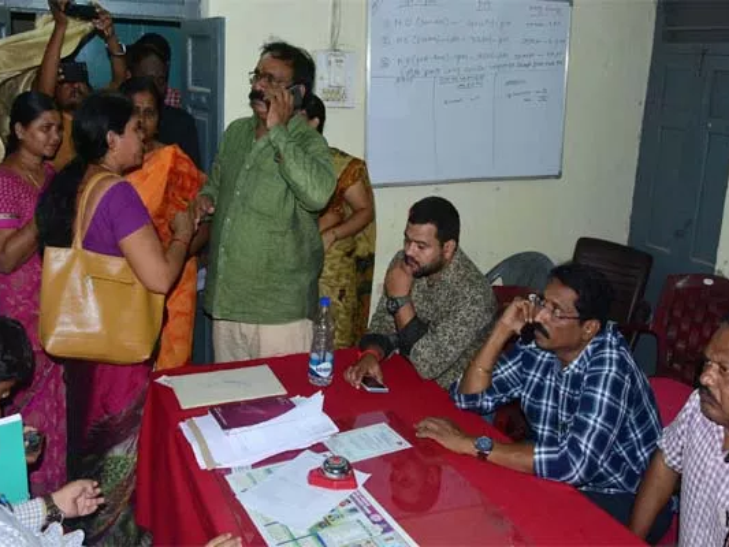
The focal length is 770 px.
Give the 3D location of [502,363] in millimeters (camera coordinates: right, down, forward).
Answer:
(432, 280, 2412)

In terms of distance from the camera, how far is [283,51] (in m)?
2.87

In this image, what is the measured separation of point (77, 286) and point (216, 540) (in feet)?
3.65

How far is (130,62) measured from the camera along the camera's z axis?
4.00m

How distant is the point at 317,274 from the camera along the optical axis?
121 inches

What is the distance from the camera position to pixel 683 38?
4.70 metres

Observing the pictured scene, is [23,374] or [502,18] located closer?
[23,374]

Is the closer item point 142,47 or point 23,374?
point 23,374

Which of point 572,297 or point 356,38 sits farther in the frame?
point 356,38

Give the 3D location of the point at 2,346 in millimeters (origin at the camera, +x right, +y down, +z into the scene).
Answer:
(-1100, 222, 2304)

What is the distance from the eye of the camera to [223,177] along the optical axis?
3.13m

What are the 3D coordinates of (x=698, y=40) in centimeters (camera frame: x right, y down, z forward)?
(196, -137, 457)

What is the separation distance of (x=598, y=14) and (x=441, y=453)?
372cm

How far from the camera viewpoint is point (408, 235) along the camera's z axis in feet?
9.01

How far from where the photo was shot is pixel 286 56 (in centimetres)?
286

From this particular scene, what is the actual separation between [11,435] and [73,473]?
101 centimetres

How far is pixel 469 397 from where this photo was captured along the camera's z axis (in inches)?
92.5

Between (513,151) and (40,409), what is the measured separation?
10.5 ft

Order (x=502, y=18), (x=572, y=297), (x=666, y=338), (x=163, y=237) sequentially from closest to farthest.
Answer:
(x=572, y=297)
(x=163, y=237)
(x=666, y=338)
(x=502, y=18)

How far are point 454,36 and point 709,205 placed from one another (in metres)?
1.77

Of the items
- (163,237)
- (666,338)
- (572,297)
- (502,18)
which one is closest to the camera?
(572,297)

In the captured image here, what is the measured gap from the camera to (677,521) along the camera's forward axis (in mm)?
2184

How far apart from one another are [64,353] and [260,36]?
2234 mm
